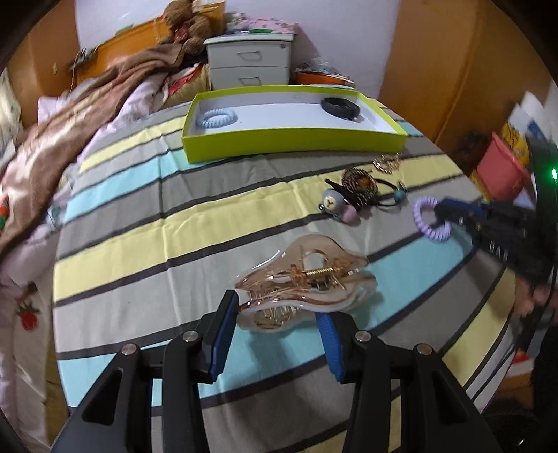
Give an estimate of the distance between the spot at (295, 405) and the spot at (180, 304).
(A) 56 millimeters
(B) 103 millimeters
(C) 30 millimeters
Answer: B
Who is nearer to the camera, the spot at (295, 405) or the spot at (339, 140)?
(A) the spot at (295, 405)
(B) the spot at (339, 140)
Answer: A
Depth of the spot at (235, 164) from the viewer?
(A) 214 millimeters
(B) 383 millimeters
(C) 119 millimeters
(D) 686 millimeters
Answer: A
